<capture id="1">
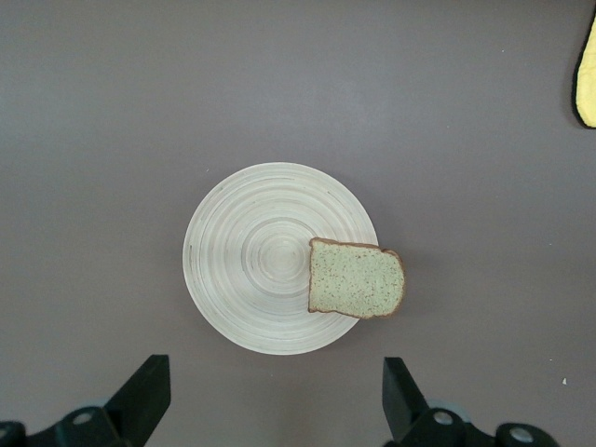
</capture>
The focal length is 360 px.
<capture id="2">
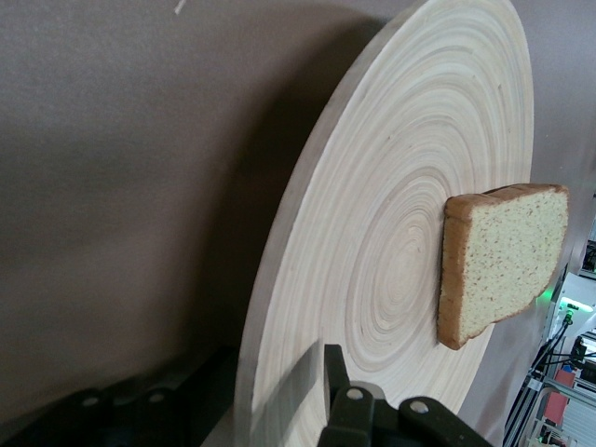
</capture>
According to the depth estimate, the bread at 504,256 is 10.6 in from the camera.
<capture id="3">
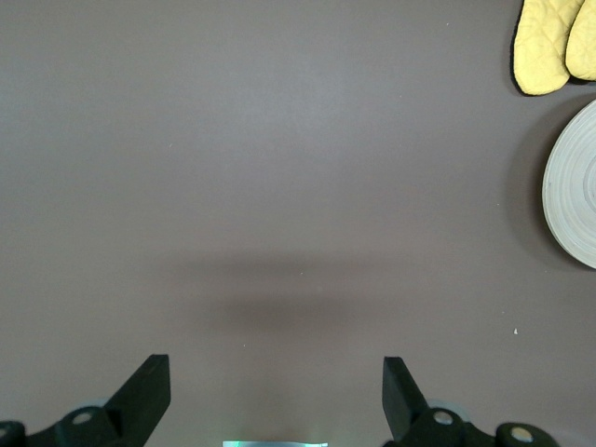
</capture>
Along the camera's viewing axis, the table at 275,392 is 25.4 in out.
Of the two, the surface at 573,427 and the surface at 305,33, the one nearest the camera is the surface at 305,33.
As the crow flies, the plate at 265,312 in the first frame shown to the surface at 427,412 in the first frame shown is 19.3 in.
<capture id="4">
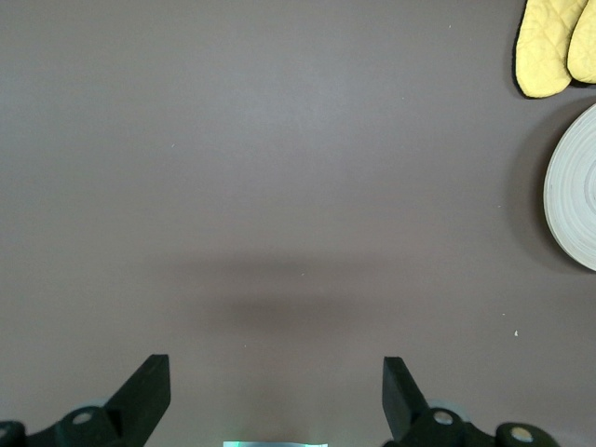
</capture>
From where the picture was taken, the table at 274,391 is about 25.4 in away.
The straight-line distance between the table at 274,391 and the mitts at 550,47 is 28.2 in.
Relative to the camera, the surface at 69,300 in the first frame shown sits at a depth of 24.1 in.
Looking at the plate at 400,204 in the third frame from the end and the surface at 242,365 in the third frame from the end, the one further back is the plate at 400,204 in the third frame from the end.
